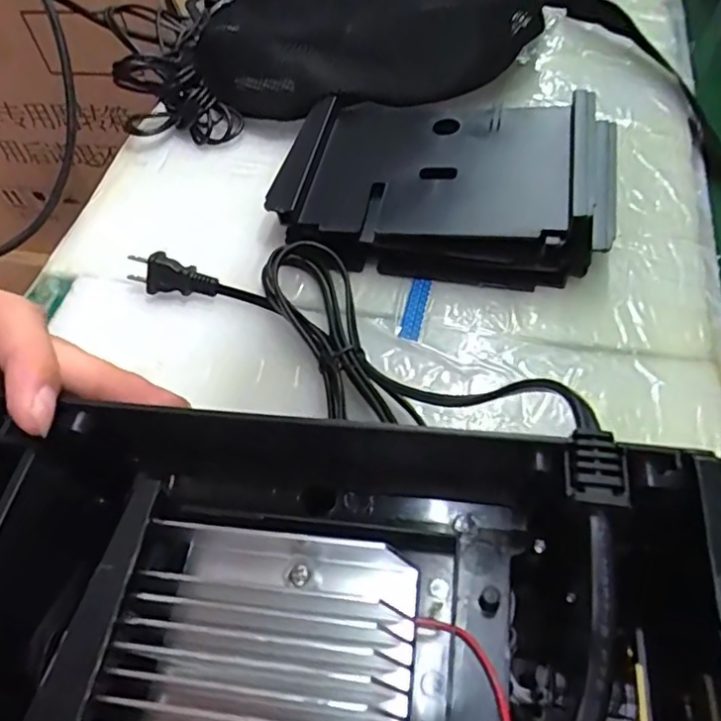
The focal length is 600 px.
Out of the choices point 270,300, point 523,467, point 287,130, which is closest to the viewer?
point 523,467

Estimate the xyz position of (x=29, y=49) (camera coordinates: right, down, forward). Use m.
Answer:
(-0.338, -0.318, 0.612)

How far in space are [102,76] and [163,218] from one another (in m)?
0.26

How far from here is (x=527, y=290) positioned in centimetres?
35.9

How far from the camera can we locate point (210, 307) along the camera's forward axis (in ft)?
1.24

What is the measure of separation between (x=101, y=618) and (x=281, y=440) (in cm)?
6.5

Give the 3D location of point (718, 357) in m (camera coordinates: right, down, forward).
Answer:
(0.194, -0.002, 0.324)

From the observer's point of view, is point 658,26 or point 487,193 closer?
point 487,193

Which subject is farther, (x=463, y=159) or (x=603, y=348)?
(x=463, y=159)

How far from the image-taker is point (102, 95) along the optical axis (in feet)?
2.10

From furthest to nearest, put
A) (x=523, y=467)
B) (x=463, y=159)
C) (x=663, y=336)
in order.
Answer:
(x=463, y=159), (x=663, y=336), (x=523, y=467)

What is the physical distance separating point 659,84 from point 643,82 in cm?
1.6

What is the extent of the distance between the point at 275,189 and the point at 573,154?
0.21 meters

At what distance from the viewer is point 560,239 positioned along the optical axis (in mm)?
339

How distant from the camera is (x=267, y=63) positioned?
0.48 meters

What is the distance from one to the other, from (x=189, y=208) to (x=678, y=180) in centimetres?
34.8

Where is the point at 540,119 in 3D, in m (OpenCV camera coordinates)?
(0.122, -0.164, 0.406)

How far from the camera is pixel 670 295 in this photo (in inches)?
13.46

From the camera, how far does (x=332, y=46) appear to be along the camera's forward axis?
445 mm

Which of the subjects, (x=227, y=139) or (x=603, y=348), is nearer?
(x=603, y=348)

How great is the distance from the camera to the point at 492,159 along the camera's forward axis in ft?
1.32

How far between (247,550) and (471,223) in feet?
0.93

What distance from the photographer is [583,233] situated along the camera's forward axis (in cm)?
33.4
